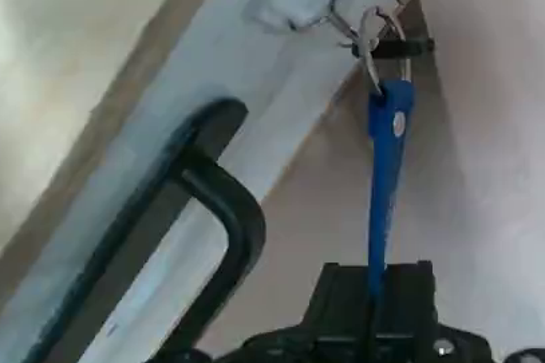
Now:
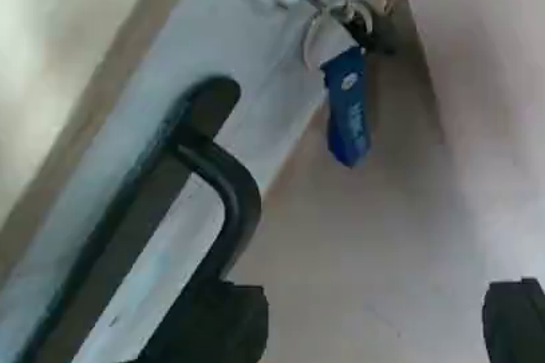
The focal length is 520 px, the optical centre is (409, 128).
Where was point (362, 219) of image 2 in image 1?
[364, 222]
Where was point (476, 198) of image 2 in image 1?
[480, 207]
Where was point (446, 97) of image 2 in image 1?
[455, 103]
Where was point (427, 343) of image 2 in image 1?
hidden
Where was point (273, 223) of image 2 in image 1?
[275, 222]
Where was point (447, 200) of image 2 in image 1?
[452, 207]
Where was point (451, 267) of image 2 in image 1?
[453, 274]
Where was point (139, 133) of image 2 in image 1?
[141, 160]
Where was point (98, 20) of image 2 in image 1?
[99, 56]
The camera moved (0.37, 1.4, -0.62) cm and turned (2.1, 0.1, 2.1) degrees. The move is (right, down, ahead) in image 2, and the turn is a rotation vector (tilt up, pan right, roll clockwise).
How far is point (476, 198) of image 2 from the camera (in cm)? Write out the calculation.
Match in image 1: (480, 207)
Lens distortion: small
With the camera's turn undone = (480, 207) rotated by (-2.1, -0.1, -2.1) degrees = (483, 224)
Parallax in y = 224 - 198 = 26 px
Pixels from centre = 224 - 128 = 96 px
Depth = (focal length × move down - pixels from centre × move ahead) / parallax = (520 × 1.4 - 96 × (-0.62)) / 26 = (728 - (-59.52)) / 26 = 787.52 / 26 = 30.3 cm
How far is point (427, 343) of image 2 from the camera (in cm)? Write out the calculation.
Match in image 1: hidden, so can't triangulate
Depth ≈ 31.4 cm
